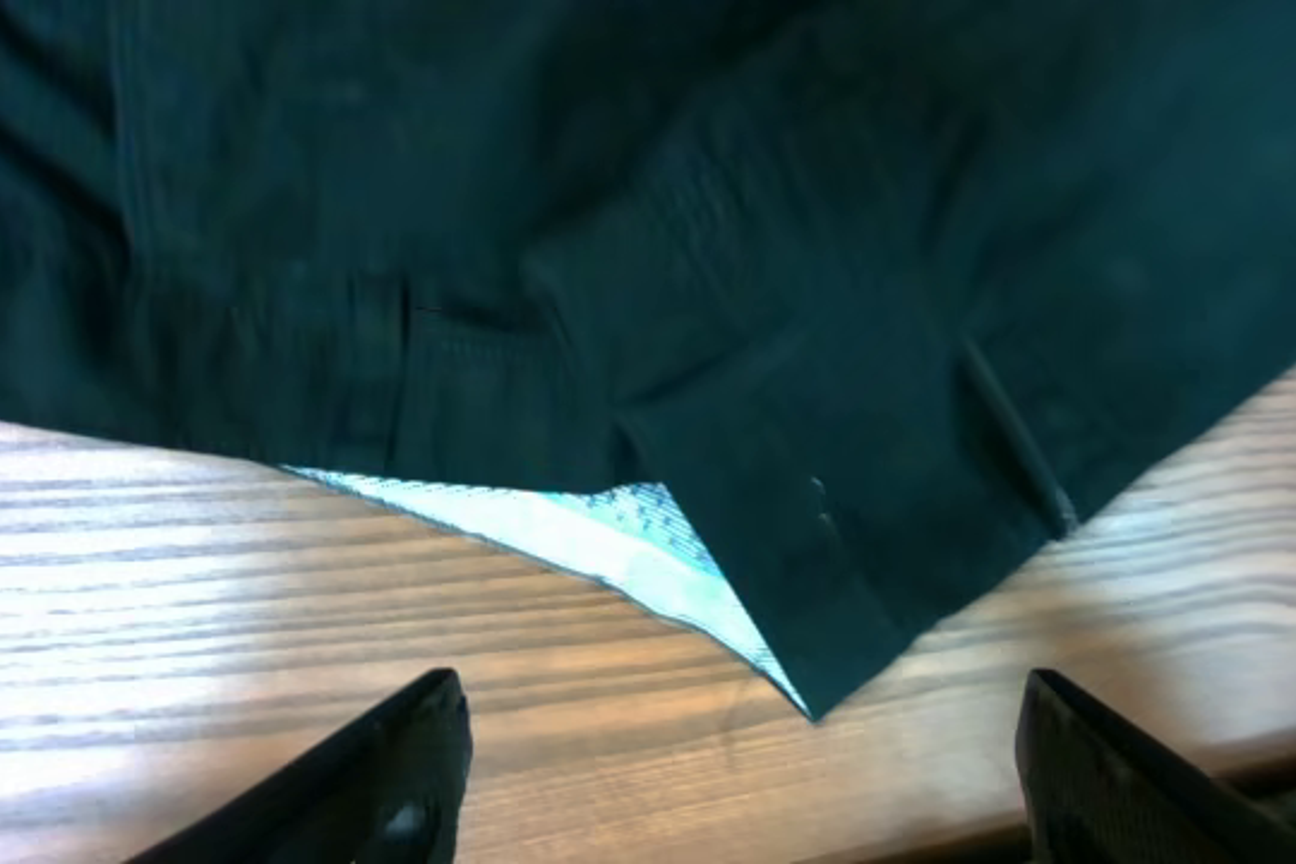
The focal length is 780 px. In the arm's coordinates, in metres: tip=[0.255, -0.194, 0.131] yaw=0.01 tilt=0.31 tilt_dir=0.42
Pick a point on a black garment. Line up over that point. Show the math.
Black garment: pixel (853, 262)
Going straight down, the gripper lands at: (608, 392)
Gap right in the image: about 0.074 m
Gap up in the image: about 0.034 m
Image right, in the arm's axes = (cos(yaw), sin(yaw)) = (cos(0.01), sin(0.01)) = (1.000, 0.010)
Image up, in the arm's axes = (-sin(yaw), cos(yaw)) = (-0.010, 1.000)
Move = gap right * image right + gap up * image up = 0.074 * (1.000, 0.010) + 0.034 * (-0.010, 1.000) = (0.074, 0.035) m
New position = tip + move = (0.255, -0.194) + (0.074, 0.035) = (0.329, -0.159) m
Length of the move = sqrt(0.074^2 + 0.035^2) = 0.082 m
Lined up to begin with (within 0.02 m)? 0.082 >= 0.02, so no
